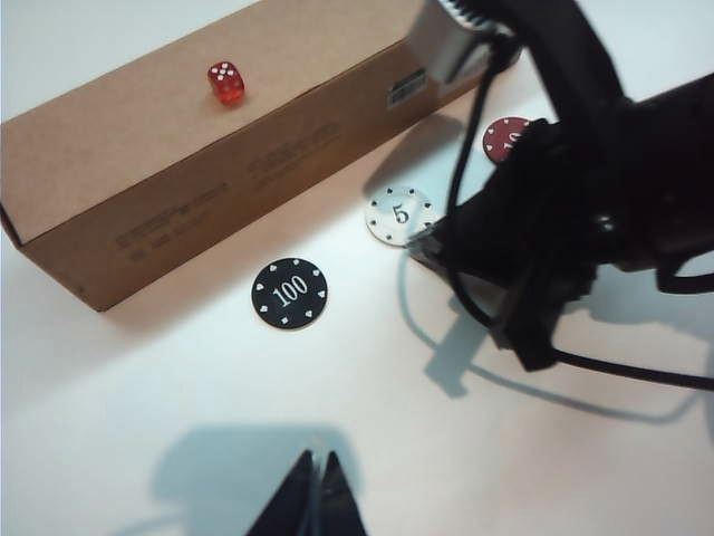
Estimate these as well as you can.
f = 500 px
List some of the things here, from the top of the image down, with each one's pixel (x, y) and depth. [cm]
red die: [227, 83]; 21.7 cm
brown cardboard box: [111, 184]; 20.5 cm
black poker chip: [289, 293]; 25.7 cm

